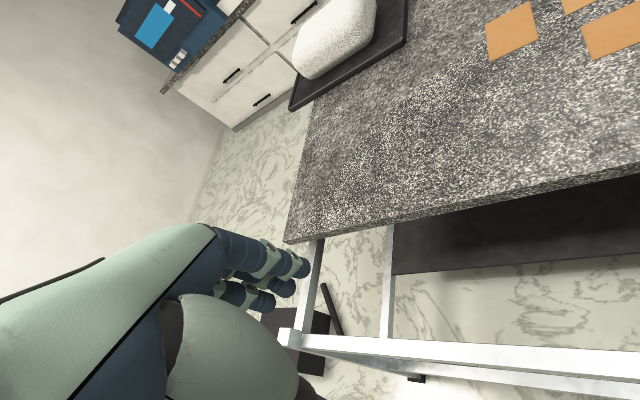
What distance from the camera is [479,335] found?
3.878ft

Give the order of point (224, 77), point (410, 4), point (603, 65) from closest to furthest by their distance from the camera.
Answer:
1. point (603, 65)
2. point (410, 4)
3. point (224, 77)

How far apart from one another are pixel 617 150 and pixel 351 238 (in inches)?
54.74

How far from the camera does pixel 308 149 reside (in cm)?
116.2

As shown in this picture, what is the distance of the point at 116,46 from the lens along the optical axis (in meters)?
3.544

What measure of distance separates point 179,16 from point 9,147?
5.843ft

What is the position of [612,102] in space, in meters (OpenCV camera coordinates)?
(0.486, -0.162, 0.547)

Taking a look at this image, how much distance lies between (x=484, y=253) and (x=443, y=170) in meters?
0.488

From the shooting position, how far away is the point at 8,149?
2.706 metres

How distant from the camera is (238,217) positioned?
2913 mm

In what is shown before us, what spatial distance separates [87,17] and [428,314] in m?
4.218

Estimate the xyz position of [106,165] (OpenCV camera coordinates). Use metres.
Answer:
(-2.080, -0.336, 3.208)

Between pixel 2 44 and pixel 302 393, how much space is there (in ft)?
13.506

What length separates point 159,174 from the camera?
140.31 inches

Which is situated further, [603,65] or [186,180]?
[186,180]

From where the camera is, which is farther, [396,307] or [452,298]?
[396,307]

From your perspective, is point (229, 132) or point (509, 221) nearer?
point (509, 221)

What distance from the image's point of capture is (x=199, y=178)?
3.898m

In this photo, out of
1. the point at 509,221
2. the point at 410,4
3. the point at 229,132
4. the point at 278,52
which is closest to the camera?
the point at 509,221

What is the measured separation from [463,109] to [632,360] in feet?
1.762

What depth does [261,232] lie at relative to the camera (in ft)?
8.303

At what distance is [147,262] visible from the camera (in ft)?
0.263

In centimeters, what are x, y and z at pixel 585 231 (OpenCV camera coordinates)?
(72.6, 8.6, 90.0)
